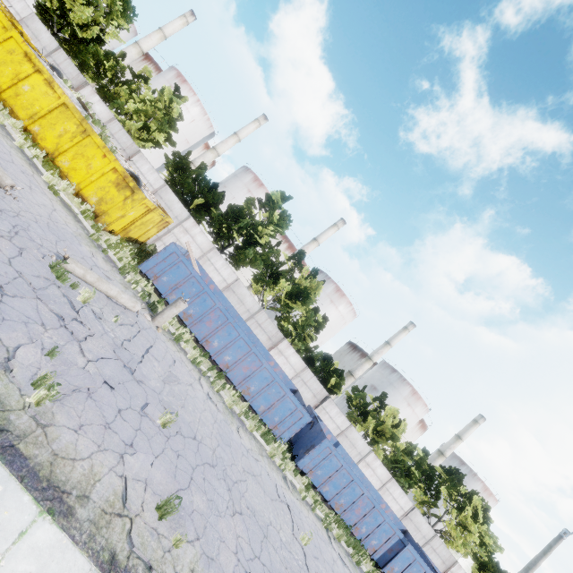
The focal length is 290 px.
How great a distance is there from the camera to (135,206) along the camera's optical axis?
13867 mm

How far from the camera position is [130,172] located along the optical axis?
581 inches

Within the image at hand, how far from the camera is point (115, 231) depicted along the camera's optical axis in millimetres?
14875

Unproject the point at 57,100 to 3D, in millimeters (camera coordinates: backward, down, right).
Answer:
(-13445, -8718, -10735)

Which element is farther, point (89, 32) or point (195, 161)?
point (195, 161)

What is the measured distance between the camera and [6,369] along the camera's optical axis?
15.3ft

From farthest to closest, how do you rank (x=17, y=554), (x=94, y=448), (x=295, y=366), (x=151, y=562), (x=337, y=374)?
(x=337, y=374) > (x=295, y=366) > (x=94, y=448) > (x=151, y=562) > (x=17, y=554)

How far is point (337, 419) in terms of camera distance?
22.5 m

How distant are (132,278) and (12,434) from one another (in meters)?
8.90

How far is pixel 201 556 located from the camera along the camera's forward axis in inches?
221

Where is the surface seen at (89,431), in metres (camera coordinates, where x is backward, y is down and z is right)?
(-5.26, 2.67, -3.62)

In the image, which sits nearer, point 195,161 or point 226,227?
point 226,227

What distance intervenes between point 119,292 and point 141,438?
5.18m

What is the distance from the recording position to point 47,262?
777 cm

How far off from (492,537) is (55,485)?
36.8 meters

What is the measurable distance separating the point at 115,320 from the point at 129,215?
301 inches

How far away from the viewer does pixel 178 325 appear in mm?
13461

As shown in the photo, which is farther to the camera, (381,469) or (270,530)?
(381,469)

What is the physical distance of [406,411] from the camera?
5491cm

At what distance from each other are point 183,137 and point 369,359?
180 ft

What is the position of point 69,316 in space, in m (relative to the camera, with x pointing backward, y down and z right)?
(-6.89, 0.72, -5.22)

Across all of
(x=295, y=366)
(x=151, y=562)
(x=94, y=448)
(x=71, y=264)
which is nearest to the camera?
(x=151, y=562)

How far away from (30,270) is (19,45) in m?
14.0
